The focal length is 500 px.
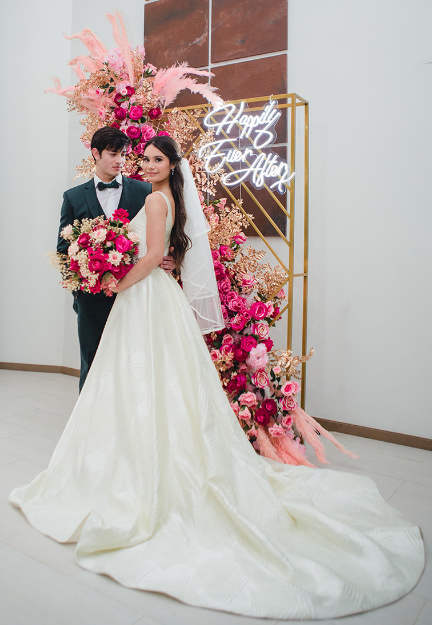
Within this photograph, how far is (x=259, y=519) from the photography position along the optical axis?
1866 mm

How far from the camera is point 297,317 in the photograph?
3.53 m

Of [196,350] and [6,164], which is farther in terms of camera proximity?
[6,164]

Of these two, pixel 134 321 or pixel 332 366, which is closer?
pixel 134 321

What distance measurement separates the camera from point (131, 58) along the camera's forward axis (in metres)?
3.34

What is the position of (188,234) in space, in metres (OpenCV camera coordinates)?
(-0.13, -0.37, 2.35)

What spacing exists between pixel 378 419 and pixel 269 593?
6.38 feet

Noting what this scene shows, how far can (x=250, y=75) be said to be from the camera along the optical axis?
11.9 feet

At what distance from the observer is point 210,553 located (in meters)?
1.72

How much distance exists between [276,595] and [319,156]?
8.96ft

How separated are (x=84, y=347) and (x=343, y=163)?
6.72ft

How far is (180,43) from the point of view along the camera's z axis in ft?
13.1

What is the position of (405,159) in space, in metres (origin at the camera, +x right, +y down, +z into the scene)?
(1.18, -0.95, 3.10)

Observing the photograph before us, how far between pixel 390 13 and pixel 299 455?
8.99 feet

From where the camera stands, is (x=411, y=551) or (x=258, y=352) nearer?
(x=411, y=551)

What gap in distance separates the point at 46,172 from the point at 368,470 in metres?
3.87

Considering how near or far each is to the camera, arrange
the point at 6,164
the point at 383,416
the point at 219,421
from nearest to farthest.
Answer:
the point at 219,421, the point at 383,416, the point at 6,164

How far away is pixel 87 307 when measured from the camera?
9.29 ft

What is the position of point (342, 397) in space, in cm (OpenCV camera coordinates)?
(86, 58, 338)

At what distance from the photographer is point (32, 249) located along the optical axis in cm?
482

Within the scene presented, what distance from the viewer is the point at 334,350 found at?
11.2 feet

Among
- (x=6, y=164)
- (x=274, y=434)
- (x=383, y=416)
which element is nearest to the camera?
(x=274, y=434)

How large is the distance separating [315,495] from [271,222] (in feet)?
6.03
